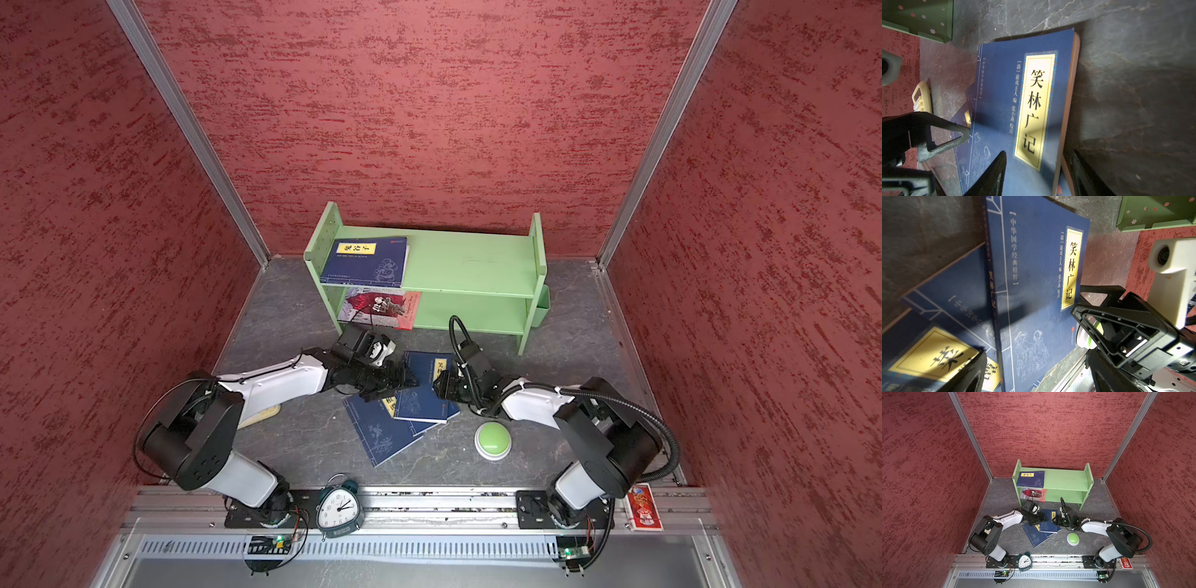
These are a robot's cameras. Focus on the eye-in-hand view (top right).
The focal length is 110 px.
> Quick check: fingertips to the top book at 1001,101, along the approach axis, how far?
Around 4.9 cm.
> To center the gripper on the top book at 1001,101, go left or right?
Left.
